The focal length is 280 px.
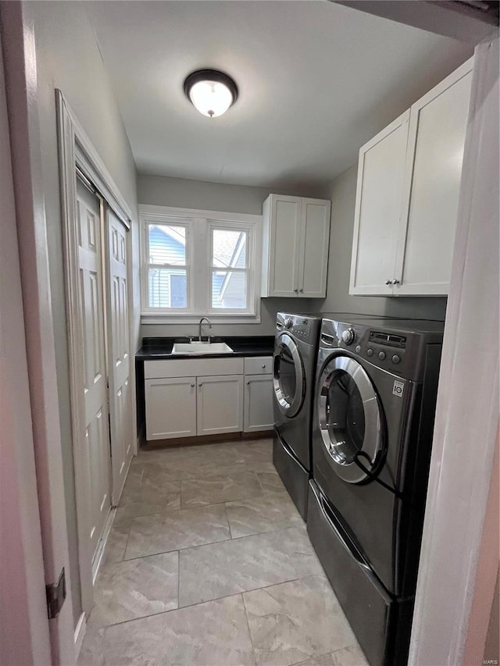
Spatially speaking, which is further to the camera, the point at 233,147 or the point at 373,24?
the point at 233,147

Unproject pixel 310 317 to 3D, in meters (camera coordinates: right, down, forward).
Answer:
(0.37, -0.10, 1.71)

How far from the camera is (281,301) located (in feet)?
10.7

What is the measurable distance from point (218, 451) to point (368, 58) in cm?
288

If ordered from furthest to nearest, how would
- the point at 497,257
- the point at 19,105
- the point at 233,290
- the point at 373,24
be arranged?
1. the point at 233,290
2. the point at 373,24
3. the point at 497,257
4. the point at 19,105

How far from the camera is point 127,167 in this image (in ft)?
7.07

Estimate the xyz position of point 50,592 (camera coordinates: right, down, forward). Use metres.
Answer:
(-0.36, 0.47, 0.50)

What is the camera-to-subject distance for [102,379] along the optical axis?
1.60 metres

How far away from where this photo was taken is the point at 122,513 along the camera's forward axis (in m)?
1.84

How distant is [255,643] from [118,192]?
2.42 meters

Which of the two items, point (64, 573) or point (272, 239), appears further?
point (272, 239)

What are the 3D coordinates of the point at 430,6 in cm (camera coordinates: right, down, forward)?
(32, -58, 50)

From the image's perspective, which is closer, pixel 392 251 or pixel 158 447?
pixel 392 251

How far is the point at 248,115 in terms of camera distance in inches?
71.4

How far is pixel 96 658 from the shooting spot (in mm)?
1105

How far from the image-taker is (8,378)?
0.42 meters

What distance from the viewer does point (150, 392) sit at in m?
2.47

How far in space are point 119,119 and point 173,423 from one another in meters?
2.35

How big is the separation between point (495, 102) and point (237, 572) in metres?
2.02

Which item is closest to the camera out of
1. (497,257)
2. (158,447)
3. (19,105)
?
(19,105)

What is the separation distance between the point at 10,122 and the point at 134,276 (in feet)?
7.17

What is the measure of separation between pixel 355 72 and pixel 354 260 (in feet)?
3.27

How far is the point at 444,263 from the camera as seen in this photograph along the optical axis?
1.26 metres
